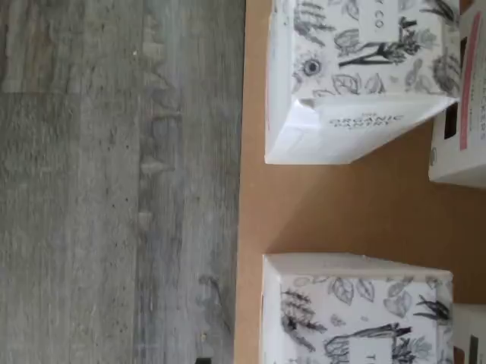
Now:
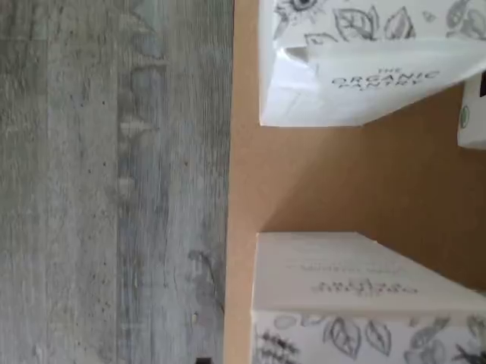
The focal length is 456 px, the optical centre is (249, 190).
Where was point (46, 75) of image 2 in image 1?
[79, 123]
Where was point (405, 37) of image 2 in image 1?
[379, 92]
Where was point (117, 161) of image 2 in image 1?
[137, 197]
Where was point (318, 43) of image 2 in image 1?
[321, 96]
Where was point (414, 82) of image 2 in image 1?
[386, 122]
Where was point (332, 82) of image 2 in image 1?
[330, 122]
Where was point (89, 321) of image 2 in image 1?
[108, 341]
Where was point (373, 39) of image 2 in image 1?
[358, 93]
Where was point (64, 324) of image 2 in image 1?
[85, 344]
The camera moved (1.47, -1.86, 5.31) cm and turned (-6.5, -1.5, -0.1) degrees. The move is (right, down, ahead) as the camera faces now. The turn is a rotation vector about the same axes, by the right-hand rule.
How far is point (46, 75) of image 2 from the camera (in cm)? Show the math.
In image 1: (79, 123)
Lens distortion: small
Without the rotation = (79, 123) rotated by (6.5, 1.5, 0.1) degrees = (89, 70)
Shift in x = 89 - 46 = 43 px
Pixels from centre = 89 - 249 = -160 px
Depth = (focal length * move right - pixels from centre * move ahead) / shift = (456 * 1.47 - (-160) * 5.31) / 43 = (670.32 - (-849.6)) / 43 = 1519.92 / 43 = 35.3 cm
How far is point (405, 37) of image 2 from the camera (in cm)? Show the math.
In image 1: (379, 92)
Lens distortion: small
Without the rotation = (379, 92) rotated by (6.5, 1.5, 0.1) degrees = (397, 35)
Shift in x = 397 - 405 = -8 px, too small to triangulate
Estimated depth ~ 11.0 cm
